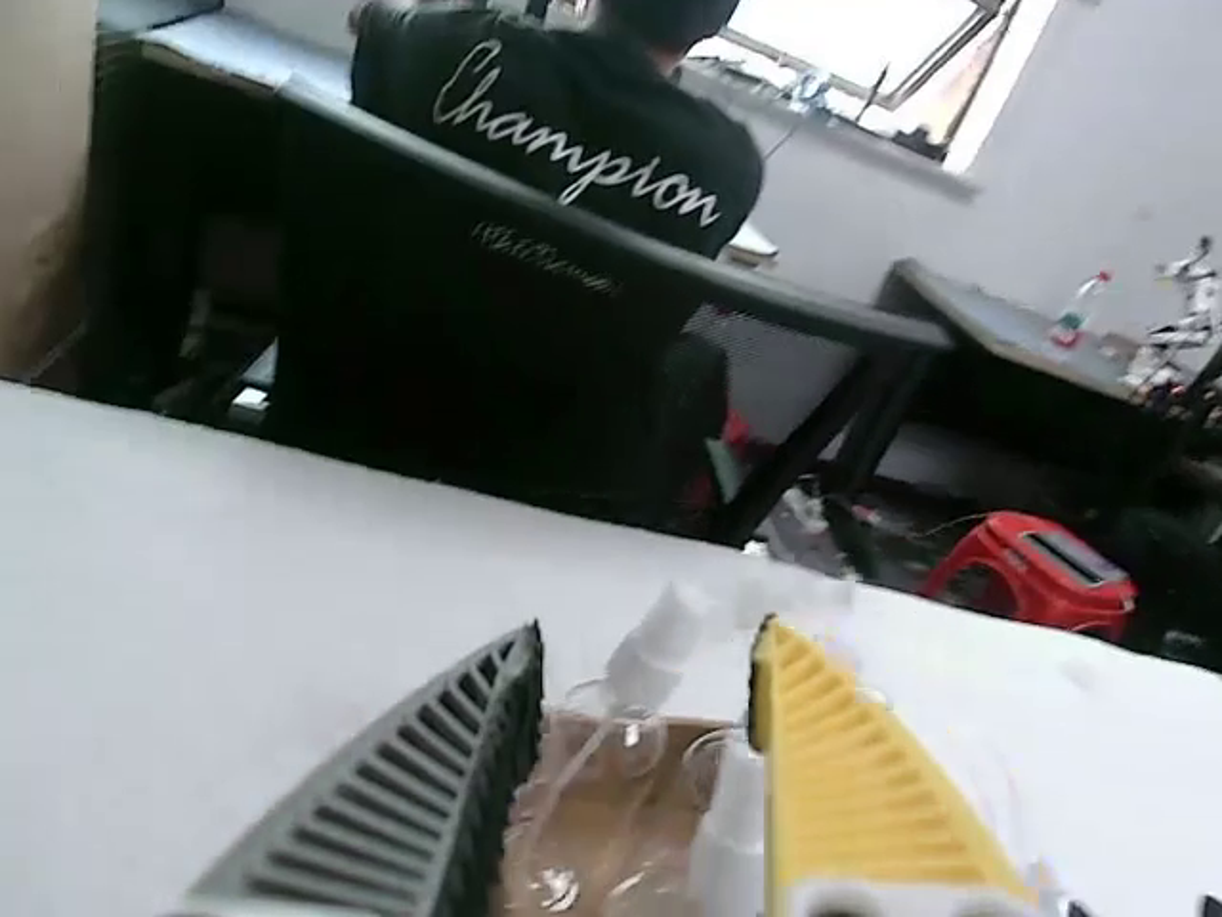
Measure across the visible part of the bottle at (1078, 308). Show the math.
Real size ≈ 15.2 cm
Edges: (1059, 347), (1095, 275)
Size in pixels = √((1095 − 1059)² + (347 − 275)²) = 80 px
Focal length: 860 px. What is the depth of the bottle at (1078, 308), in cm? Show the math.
Depth = focal length × real size / size in pixels = 860 × 15.2 / 80 = 163.4 cm
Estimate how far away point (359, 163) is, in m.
0.508
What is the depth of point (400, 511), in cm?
51.0
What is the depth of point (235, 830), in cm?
31.5
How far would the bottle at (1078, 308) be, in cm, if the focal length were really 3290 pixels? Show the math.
Depth = focal length × real size / size in pixels = 3290 × 15.2 / 80 = 625.1 cm
